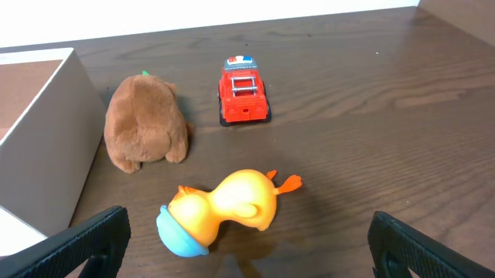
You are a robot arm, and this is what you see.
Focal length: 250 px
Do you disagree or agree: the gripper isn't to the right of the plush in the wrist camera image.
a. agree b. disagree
b

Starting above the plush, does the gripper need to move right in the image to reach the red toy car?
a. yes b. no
a

